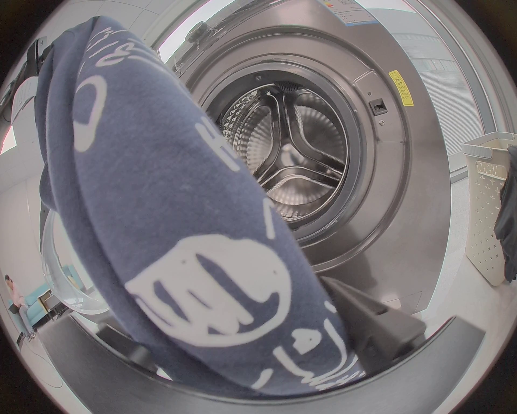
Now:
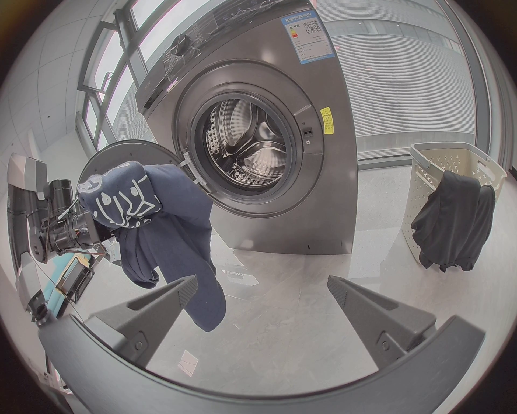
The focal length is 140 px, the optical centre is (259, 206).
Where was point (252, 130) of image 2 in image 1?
[274, 156]
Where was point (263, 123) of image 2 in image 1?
[287, 145]
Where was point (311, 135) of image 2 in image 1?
[384, 110]
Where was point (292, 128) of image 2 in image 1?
[354, 103]
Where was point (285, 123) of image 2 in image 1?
[343, 93]
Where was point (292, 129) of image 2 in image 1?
[354, 105]
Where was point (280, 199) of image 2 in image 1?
[338, 234]
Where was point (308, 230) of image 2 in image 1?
[379, 286]
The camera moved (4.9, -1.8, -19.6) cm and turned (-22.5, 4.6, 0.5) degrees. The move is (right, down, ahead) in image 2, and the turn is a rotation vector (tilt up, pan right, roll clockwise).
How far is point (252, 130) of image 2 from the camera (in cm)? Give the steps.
In image 1: (274, 156)
Lens distortion: too large to triangulate
Depth ≈ 58.1 cm
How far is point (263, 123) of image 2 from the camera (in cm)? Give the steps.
In image 1: (287, 145)
Lens distortion: too large to triangulate
Depth ≈ 54.6 cm
